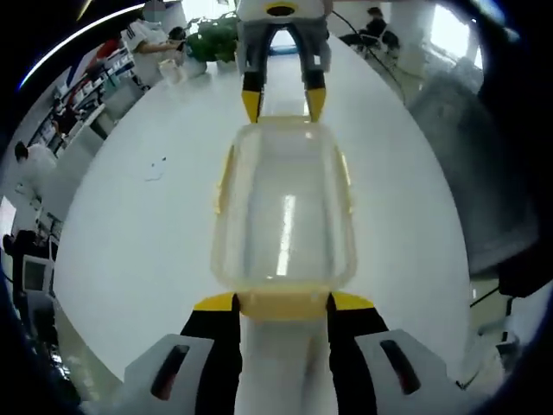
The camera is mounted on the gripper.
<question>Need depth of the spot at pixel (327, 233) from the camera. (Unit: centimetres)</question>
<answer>Close to 20 cm.</answer>
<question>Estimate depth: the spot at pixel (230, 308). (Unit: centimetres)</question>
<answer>Roughly 9 cm from the viewpoint.</answer>
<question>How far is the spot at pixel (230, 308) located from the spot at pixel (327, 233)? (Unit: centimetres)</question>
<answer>About 15 cm apart.</answer>
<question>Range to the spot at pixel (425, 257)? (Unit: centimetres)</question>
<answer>The depth is 19 cm.</answer>
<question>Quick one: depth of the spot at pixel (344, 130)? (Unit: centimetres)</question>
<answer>32 cm.</answer>
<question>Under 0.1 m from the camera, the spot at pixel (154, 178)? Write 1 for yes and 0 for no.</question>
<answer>0</answer>
